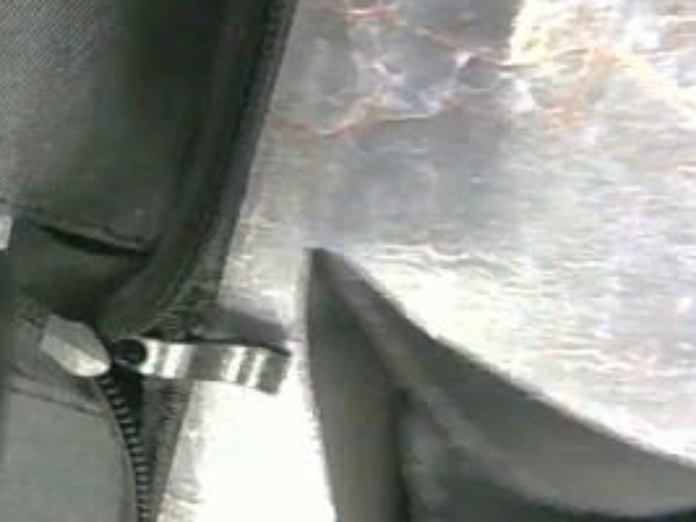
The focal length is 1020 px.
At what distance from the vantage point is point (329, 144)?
0.152 metres

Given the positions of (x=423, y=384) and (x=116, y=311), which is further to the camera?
(x=116, y=311)

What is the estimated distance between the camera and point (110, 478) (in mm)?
179

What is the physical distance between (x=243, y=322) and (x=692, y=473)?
9.7 cm

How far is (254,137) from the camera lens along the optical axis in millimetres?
147

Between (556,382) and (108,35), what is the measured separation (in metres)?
0.089

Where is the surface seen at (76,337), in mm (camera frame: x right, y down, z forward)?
(-42, 12, 156)

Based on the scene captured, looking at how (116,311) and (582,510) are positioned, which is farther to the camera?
(116,311)

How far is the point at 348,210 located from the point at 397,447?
0.068 m

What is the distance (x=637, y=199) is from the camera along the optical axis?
0.511ft

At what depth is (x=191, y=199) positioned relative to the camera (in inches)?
5.73

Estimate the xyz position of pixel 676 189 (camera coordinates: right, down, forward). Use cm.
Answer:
(4.6, -1.1, 15.5)

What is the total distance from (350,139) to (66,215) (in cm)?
4.4

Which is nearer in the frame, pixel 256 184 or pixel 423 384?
pixel 423 384

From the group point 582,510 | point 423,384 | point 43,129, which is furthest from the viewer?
point 43,129

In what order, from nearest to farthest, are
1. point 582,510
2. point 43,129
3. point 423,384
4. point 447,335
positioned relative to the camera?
1. point 582,510
2. point 423,384
3. point 43,129
4. point 447,335

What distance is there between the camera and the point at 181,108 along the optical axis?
0.453ft

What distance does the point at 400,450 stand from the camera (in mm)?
93

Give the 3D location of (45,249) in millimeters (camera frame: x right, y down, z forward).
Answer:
(-46, -2, 153)

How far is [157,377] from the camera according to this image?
0.166 metres

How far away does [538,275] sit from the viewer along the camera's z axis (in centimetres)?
16.2

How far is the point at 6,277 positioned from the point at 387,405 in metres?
0.065

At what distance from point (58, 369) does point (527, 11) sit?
91mm
